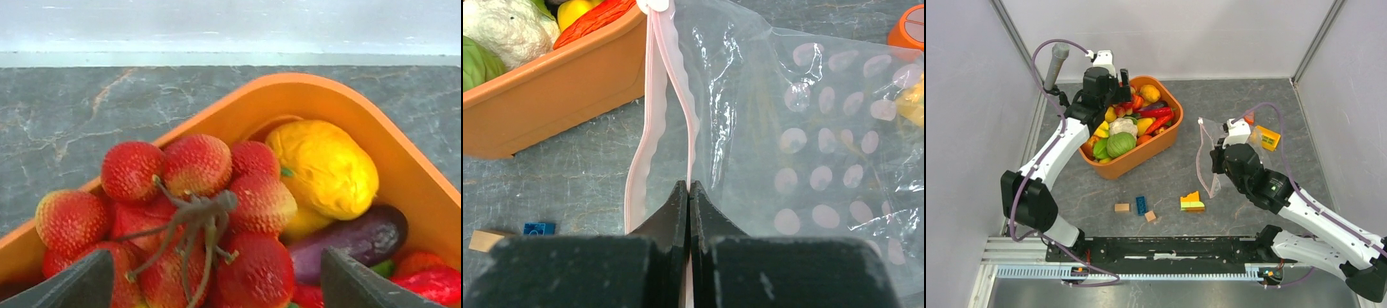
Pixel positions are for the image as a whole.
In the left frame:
Query: Estimate the distance from the fingertips to the orange oval tub at (429,206). Use centimeters.
Result: 20.4 centimetres from the fingertips.
